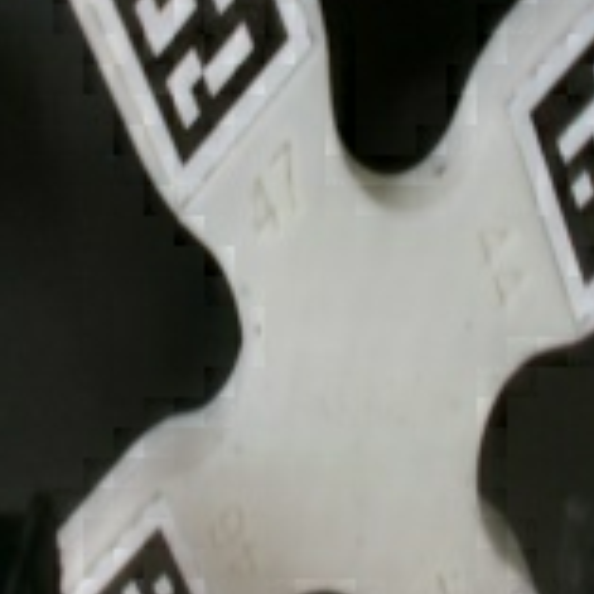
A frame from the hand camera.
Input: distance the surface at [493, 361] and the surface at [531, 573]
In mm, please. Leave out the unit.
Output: 73
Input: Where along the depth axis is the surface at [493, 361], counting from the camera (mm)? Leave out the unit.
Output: 102
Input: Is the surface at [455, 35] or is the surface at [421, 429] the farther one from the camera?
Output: surface at [455, 35]
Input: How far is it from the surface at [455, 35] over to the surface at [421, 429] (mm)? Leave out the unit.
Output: 54
